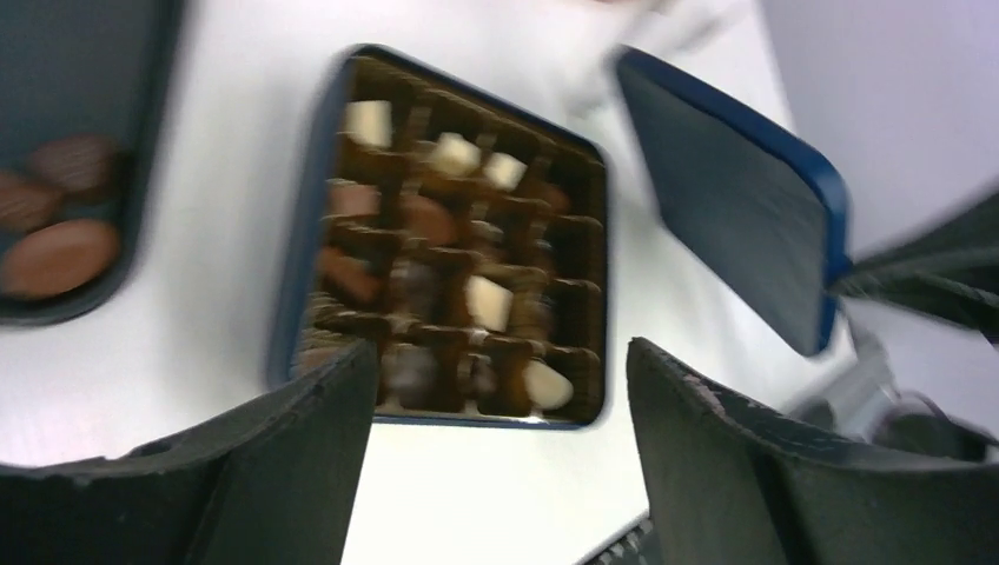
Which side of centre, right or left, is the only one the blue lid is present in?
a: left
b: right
b
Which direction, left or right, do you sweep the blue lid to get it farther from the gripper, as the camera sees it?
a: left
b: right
b
